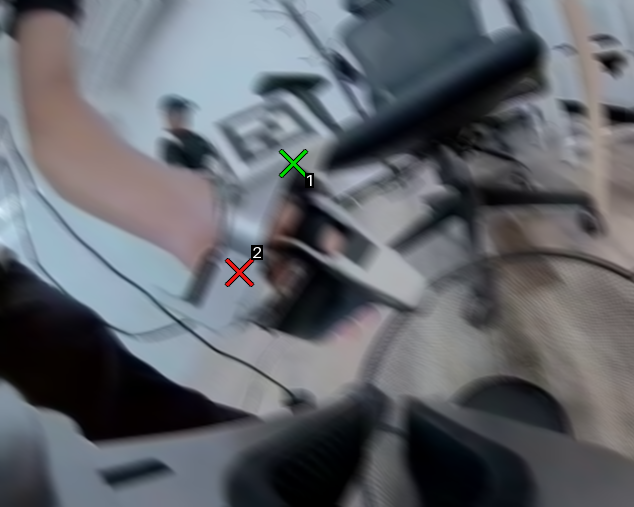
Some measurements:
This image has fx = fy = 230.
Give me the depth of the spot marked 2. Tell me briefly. The camera is 142 millimeters from the spot marked 2.
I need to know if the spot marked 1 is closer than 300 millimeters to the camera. yes
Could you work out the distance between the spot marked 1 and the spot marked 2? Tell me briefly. Approximately 71 millimeters.
